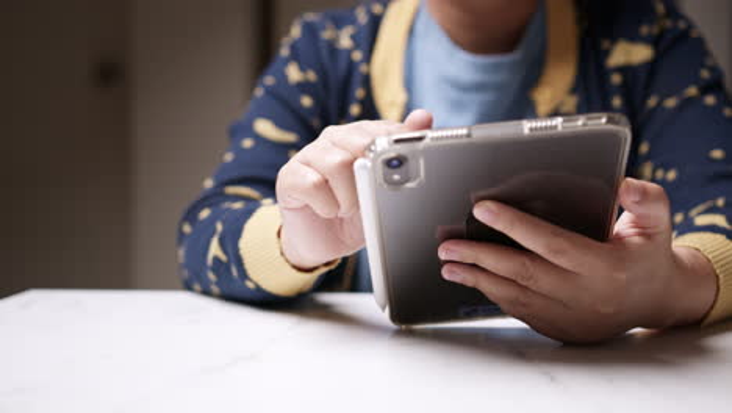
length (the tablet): 185 millimetres.
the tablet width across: 123 millimetres.
